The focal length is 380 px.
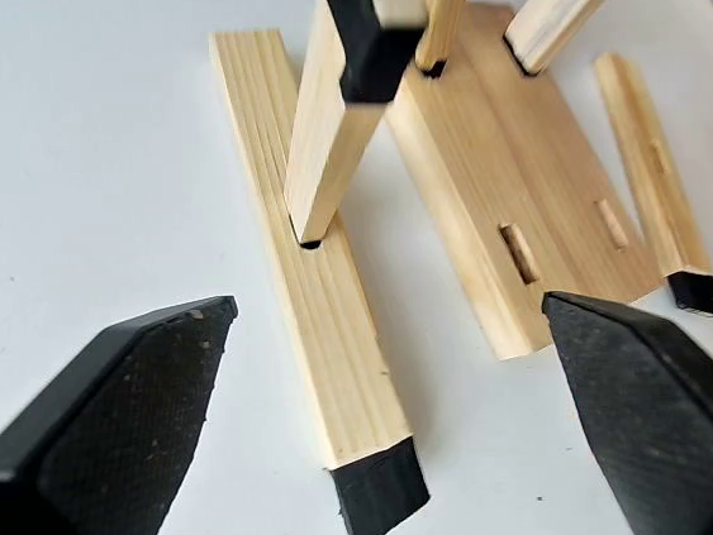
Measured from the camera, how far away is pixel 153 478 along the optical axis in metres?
0.068

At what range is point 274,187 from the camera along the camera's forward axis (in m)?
0.175

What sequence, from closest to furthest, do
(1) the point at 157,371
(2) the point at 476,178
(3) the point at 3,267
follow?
(1) the point at 157,371 → (3) the point at 3,267 → (2) the point at 476,178

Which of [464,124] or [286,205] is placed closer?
[286,205]

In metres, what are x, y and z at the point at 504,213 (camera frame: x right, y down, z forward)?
(0.084, -0.031, 0.214)

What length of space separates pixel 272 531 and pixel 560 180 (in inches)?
9.45

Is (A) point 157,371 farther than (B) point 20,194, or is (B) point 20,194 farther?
(B) point 20,194

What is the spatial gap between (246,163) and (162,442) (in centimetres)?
13.3

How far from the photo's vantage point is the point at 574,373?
3.28 inches

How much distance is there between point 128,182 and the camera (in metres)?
0.174

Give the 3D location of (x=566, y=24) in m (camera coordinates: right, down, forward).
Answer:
(0.128, -0.147, 0.231)

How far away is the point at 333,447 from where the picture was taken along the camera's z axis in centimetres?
15.0

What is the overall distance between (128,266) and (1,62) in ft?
0.353

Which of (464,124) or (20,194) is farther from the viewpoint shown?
(464,124)

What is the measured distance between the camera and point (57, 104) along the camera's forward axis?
17.7 centimetres

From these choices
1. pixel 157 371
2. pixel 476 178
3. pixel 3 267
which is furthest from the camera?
pixel 476 178

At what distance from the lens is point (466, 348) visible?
0.656 ft

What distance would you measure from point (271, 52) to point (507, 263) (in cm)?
16.3

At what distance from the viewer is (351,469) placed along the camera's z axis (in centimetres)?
15.1

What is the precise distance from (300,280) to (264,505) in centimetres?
8.8

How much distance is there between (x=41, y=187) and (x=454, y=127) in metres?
0.201

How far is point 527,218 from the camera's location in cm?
21.7

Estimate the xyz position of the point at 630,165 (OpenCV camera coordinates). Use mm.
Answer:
(205, -77, 281)
